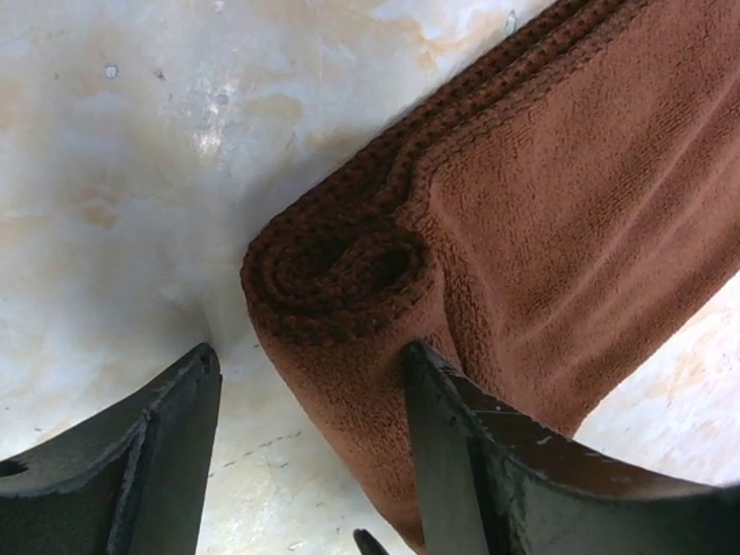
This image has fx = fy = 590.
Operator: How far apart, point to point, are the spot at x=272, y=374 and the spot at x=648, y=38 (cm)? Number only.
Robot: 14.2
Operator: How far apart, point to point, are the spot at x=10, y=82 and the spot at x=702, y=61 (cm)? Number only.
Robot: 19.0
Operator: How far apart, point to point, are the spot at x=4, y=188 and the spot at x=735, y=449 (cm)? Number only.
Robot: 48.1
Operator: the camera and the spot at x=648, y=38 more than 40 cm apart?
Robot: no
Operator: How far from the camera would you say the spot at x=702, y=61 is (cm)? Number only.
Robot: 18.9
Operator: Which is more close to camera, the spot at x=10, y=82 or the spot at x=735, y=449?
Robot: spot at x=10, y=82
